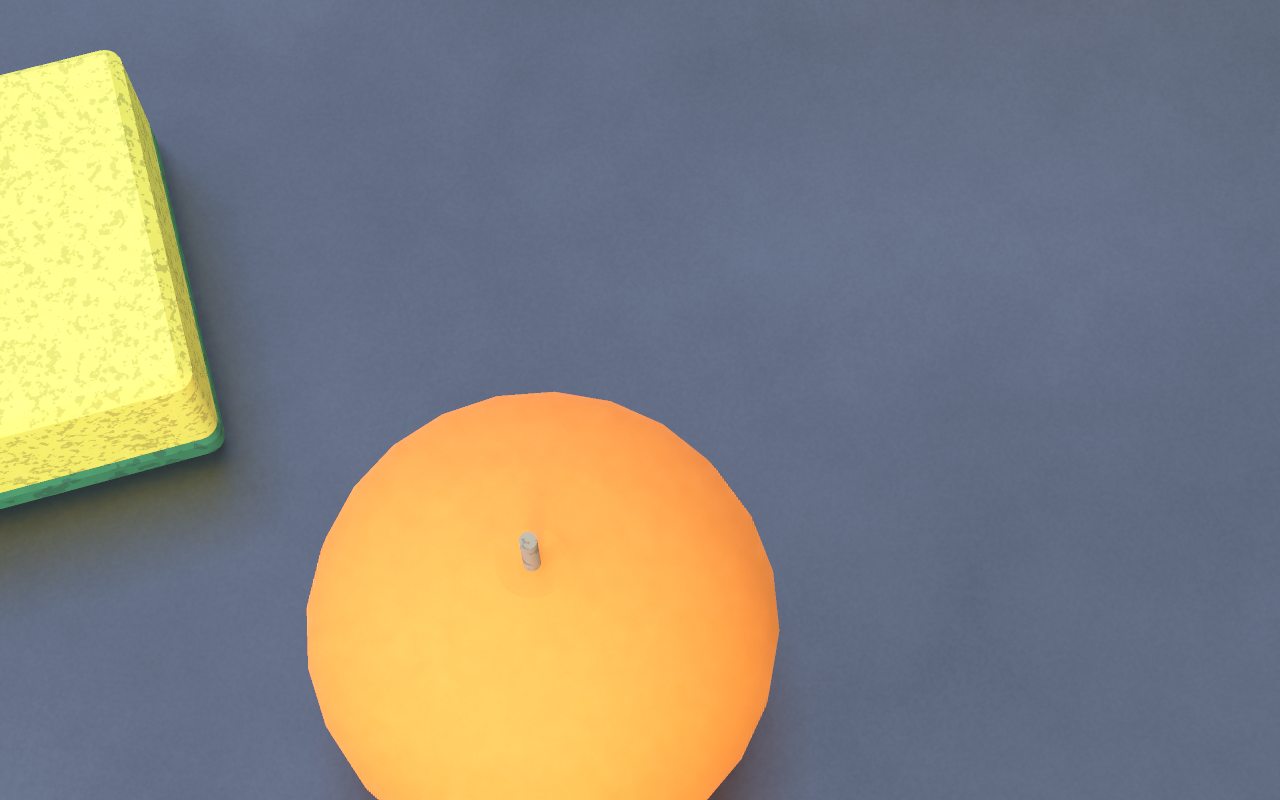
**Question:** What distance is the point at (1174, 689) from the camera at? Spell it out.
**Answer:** Thirty-seven centimetres.

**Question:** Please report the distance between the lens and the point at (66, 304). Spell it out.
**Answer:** Thirty-six centimetres.

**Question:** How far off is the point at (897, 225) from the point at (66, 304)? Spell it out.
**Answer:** Fifteen centimetres.

